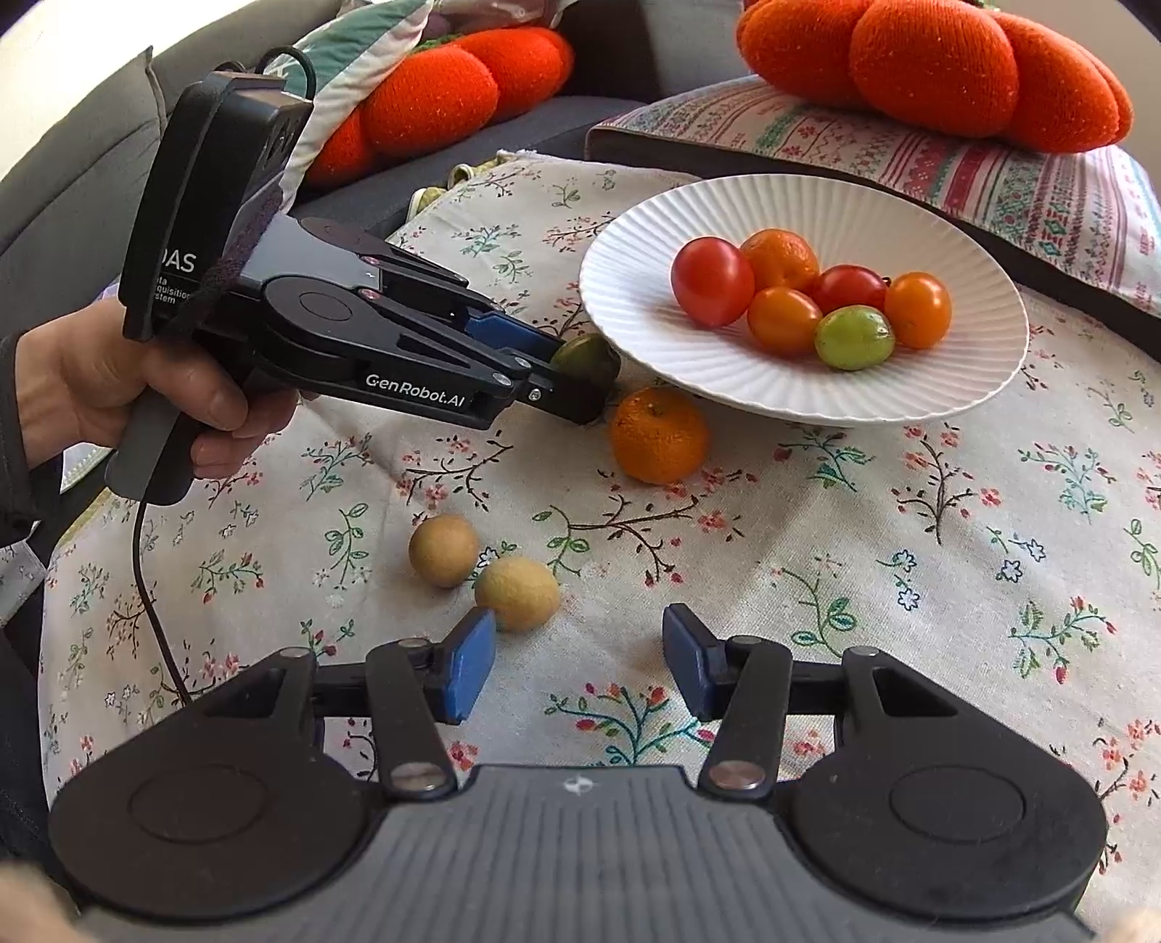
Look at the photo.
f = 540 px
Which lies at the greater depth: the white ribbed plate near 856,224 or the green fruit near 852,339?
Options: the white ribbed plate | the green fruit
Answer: the white ribbed plate
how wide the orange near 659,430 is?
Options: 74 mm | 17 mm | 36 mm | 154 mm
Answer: 36 mm
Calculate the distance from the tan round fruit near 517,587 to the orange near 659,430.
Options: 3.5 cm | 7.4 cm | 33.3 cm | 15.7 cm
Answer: 7.4 cm
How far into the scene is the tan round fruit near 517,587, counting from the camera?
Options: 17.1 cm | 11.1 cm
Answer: 17.1 cm
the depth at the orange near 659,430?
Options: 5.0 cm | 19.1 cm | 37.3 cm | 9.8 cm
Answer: 19.1 cm
